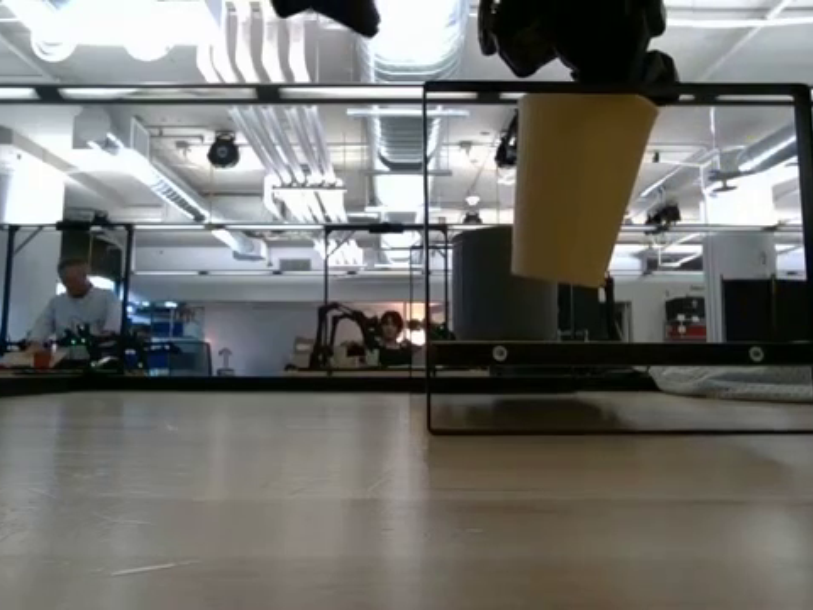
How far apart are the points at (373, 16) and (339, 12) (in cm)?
3.3
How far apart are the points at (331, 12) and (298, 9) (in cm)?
8.5
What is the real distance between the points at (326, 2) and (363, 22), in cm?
3.2
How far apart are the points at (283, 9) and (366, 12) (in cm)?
10.5
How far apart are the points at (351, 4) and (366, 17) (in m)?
0.014
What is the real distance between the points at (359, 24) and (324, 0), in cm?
3.2
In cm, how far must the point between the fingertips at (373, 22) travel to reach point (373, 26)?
0.7
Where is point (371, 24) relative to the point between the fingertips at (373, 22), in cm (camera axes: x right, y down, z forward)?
-0.2, -0.2, 0.7
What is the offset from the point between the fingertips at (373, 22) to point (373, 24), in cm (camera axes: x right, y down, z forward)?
0.0, -0.2, 0.7
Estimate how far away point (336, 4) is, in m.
0.419
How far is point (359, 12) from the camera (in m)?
0.400
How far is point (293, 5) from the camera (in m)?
0.490
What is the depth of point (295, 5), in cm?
49.0
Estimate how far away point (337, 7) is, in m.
0.419
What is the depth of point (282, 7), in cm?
46.6
